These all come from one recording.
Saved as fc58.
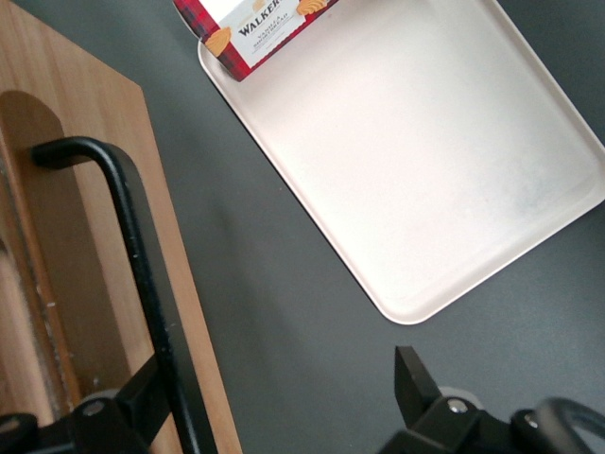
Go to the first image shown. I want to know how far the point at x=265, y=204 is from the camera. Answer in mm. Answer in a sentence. It's 395 millimetres away.
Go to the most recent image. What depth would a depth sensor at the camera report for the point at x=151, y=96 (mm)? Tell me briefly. About 399 millimetres from the camera.
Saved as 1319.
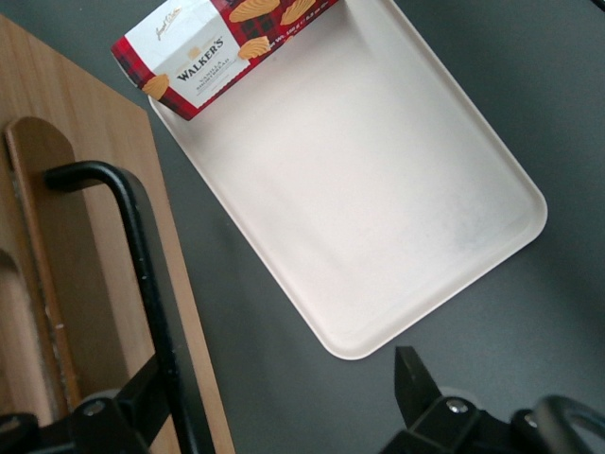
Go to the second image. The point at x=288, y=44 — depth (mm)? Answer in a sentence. That's 388 millimetres.
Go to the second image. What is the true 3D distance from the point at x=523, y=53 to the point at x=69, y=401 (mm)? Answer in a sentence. I'd say 454 millimetres.
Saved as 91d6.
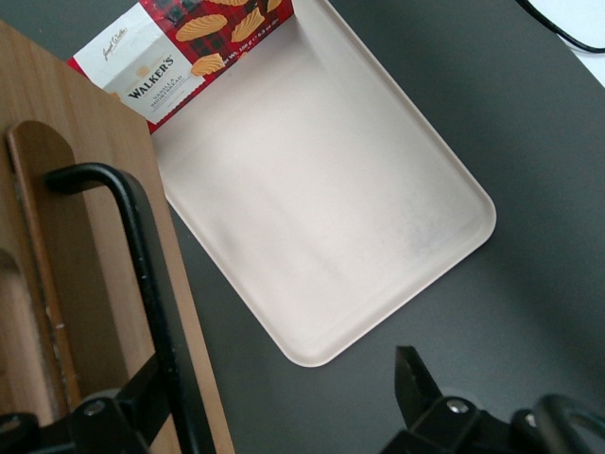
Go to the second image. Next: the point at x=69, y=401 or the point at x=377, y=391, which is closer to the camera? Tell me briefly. the point at x=69, y=401
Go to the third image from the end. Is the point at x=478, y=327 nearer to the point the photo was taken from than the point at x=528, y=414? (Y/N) N
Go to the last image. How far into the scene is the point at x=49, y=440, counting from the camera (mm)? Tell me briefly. Approximately 93 millimetres.
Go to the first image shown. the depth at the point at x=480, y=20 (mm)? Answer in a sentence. The camera is 358 millimetres from the point at x=480, y=20.
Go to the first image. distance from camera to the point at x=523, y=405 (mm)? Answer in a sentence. It's 381 millimetres away.
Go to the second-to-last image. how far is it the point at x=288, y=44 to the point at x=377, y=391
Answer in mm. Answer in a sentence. It's about 383 millimetres.
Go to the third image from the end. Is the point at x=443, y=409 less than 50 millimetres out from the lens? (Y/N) N
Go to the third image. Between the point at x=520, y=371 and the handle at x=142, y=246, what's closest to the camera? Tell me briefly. Closer: the handle at x=142, y=246
